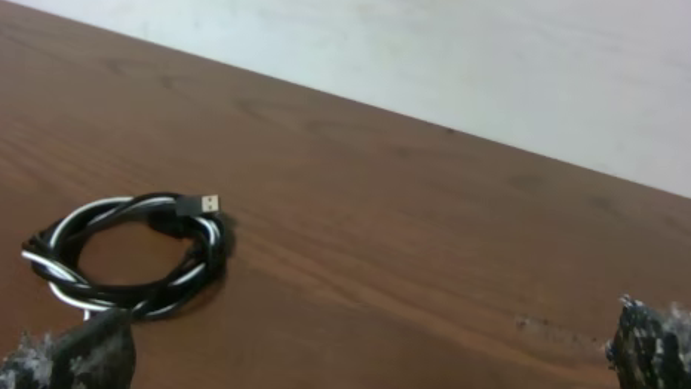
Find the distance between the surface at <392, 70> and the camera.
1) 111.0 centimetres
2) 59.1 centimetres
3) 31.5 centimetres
2)
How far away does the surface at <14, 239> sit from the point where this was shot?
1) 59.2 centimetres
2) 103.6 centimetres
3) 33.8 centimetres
3)
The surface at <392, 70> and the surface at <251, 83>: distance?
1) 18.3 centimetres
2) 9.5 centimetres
1)
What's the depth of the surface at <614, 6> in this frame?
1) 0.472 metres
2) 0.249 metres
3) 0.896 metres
1)
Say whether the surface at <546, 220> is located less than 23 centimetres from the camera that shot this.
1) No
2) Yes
1)
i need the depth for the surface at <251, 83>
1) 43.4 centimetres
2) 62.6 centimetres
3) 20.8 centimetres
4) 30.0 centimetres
2)
